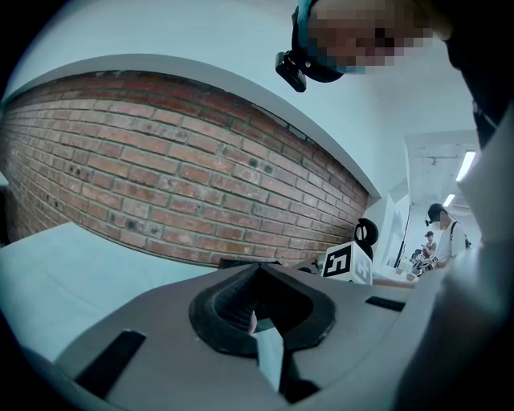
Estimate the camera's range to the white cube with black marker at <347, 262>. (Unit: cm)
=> 14.0
